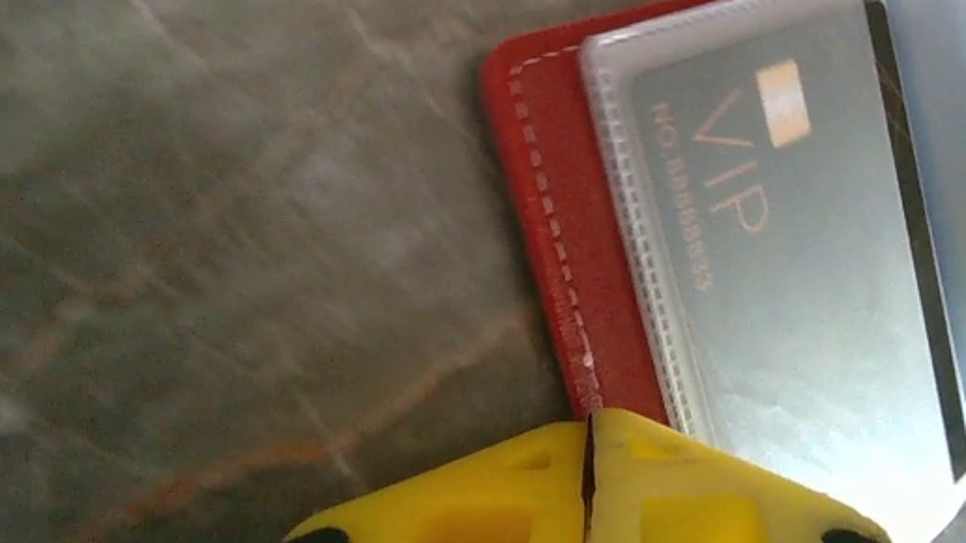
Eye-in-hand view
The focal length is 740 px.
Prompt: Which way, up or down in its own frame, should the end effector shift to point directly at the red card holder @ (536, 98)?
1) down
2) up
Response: 2

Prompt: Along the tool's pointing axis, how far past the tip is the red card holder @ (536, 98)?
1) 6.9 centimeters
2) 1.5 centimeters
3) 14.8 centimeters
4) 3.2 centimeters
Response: 2

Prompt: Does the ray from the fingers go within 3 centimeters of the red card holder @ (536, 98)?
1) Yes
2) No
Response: 2

